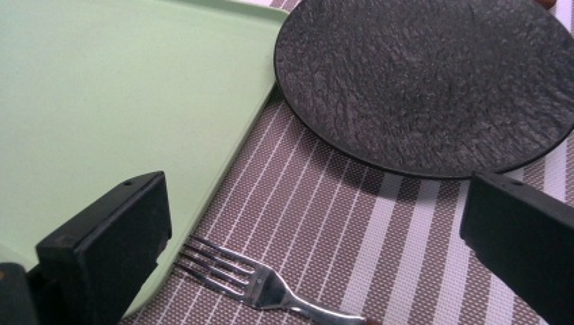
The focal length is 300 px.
### Estimate depth: the fork near column 261, row 285. No need to be exact.
The camera is 16cm from the fork near column 261, row 285.

### What depth would a depth sensor at the camera report for the plate near column 432, row 87? No need to be exact.
Looks like 21cm.

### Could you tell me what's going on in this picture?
A pale green tray and a dark, round, textured plate sit on a striped woven surface. A metal fork lies below them, with its tines next to the edge of the tray. Two black gripper fingers reach in from the left and right.

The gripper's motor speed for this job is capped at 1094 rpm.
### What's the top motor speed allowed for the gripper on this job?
1094 rpm

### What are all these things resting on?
They are resting on a woven surface with brownish and pale stripes.

### In this photo, does the tray near column 102, row 102 lie less than 30cm from the point the shot was taken from? True or false?
True.

### is the camera less than 10cm away from the spot at column 30, row 172
True or false?
False.

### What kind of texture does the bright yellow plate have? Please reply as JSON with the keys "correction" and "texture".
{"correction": "The plate is black, not yellow.", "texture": "rough and rippled, like stone"}

